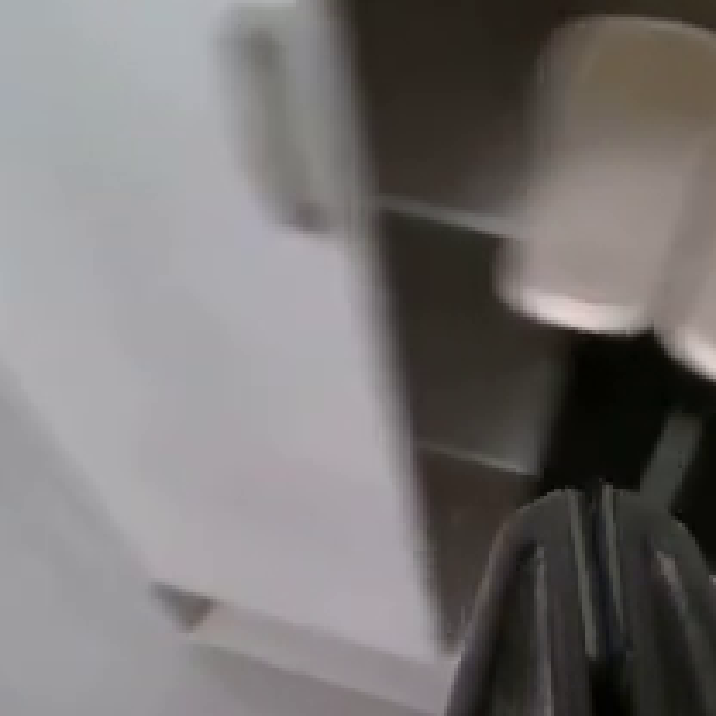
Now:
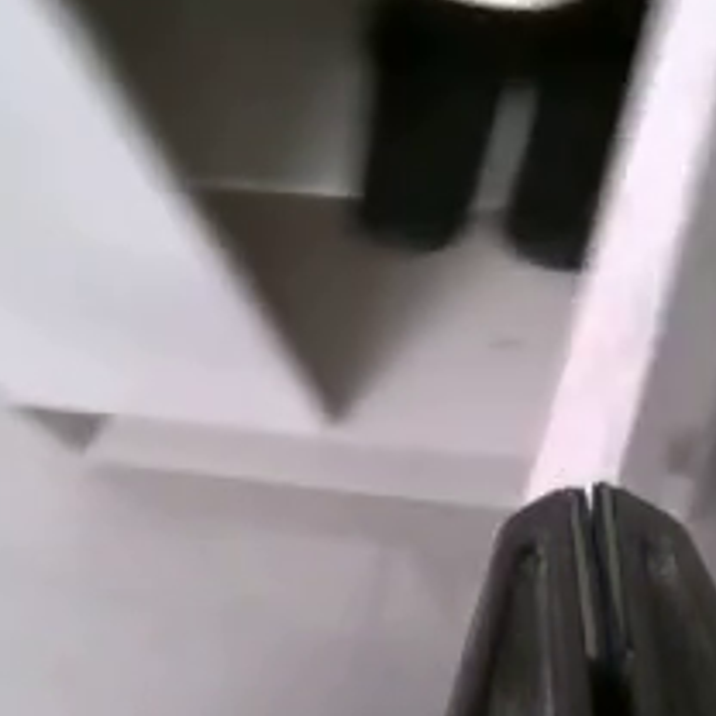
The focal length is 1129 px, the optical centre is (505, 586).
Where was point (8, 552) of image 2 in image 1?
[100, 713]
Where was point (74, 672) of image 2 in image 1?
out of view
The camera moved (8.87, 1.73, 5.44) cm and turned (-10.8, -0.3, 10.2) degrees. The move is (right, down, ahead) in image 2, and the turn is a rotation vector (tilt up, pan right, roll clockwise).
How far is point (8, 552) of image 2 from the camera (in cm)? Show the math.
Match in image 1: (100, 713)
Lens distortion: small
Without the rotation = (100, 713) rotated by (10.8, 0.3, -10.2) degrees = (120, 569)
Disparity in x = 120 - 8 = 112 px
Pixels from centre = 120 - 505 = -385 px
Depth = (focal length * move right - pixels from centre * move ahead) / disparity = (1129 * 8.87 - (-385) * 5.44) / 112 = (10014.23 - (-2094.4)) / 112 = 12108.63 / 112 = 108.1 cm
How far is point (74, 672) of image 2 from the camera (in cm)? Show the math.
Match in image 1: out of view, so can't triangulate
Depth by eye: about 104.7 cm
